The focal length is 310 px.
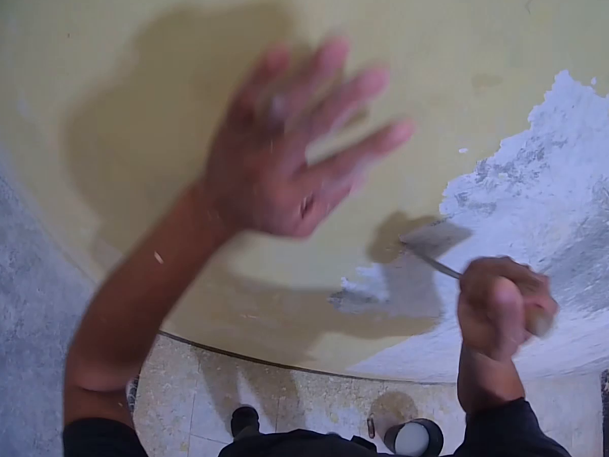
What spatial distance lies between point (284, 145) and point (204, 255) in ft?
0.39

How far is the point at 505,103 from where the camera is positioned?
0.16 metres

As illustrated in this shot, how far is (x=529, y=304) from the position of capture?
169 mm

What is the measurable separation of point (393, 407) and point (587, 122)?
151.5 cm

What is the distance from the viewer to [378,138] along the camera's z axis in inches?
6.43

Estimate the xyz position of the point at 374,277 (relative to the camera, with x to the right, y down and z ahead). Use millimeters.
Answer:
(93, 66, 408)

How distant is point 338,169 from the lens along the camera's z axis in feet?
0.56

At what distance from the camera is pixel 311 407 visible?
127.1cm

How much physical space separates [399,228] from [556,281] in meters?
0.28

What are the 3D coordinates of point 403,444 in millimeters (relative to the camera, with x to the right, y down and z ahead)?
(355, 915, 1024)

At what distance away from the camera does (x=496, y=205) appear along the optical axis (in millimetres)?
246

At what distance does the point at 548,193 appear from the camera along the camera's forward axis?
0.21 metres

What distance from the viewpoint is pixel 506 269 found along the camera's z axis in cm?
18.9

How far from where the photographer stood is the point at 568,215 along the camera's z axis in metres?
0.23

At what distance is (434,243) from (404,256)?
43 mm

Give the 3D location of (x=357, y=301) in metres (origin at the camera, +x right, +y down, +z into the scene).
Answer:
(0.083, 0.119, 0.490)

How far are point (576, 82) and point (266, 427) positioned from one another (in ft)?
5.02
